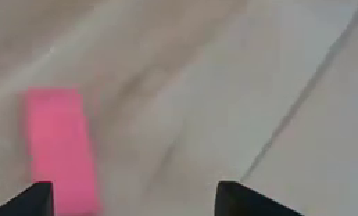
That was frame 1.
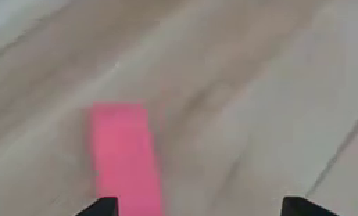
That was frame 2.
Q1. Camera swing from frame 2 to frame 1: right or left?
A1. right

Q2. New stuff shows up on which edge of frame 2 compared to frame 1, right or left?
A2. left

